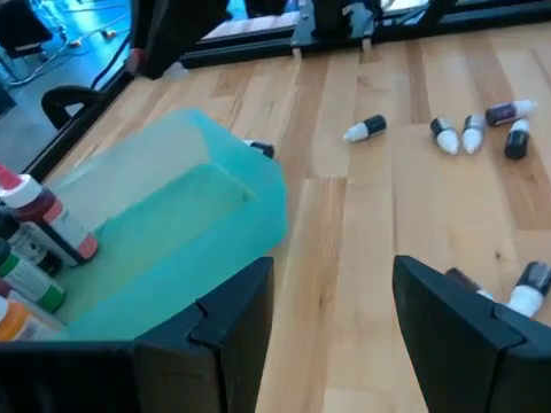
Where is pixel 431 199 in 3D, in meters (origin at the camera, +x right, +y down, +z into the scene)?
(0.139, -0.007, 0.323)

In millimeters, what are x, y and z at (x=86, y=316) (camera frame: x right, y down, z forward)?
(-121, 71, 247)

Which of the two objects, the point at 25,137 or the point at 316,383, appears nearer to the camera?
the point at 316,383

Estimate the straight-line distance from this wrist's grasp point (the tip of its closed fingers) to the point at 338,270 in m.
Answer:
0.195

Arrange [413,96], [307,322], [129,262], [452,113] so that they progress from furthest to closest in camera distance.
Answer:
[413,96] → [452,113] → [129,262] → [307,322]

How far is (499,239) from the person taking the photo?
10.93 inches

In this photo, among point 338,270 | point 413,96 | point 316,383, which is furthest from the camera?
point 413,96

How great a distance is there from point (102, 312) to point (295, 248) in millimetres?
154

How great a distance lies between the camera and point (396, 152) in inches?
14.85

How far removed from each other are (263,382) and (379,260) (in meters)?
0.126

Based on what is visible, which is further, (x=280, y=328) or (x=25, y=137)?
(x=25, y=137)

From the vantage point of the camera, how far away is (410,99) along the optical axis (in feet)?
1.432

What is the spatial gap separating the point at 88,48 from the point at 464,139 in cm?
402.4

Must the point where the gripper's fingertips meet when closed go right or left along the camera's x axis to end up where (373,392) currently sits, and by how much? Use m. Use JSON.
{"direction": "right", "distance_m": 0.044}

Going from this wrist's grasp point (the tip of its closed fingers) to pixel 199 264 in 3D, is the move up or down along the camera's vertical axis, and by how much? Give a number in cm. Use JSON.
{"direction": "down", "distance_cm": 2.3}

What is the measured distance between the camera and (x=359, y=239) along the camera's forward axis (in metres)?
0.313

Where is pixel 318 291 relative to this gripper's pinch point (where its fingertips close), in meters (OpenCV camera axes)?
(0.016, 0.046, 0.179)

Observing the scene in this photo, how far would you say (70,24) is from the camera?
391.2 cm

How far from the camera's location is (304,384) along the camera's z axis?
242 mm

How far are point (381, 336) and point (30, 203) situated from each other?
0.985ft

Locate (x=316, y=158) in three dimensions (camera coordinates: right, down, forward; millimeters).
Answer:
(45, -52, 402)

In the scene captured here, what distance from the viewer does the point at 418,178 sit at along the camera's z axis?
343 millimetres

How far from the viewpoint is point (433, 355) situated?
7.7 cm

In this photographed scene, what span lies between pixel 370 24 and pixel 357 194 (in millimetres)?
341

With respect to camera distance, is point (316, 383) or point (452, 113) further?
point (452, 113)

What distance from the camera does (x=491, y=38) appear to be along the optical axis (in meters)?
0.490

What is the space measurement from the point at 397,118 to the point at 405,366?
0.279m
